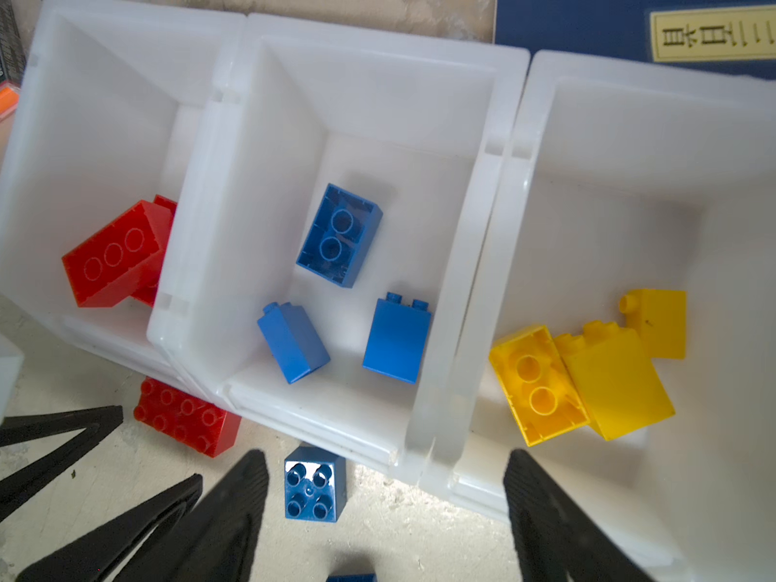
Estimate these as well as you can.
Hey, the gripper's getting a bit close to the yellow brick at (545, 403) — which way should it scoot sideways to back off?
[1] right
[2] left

2

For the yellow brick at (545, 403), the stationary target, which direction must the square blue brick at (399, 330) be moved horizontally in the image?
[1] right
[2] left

1

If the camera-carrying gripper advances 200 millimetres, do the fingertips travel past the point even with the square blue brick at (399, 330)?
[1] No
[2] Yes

2

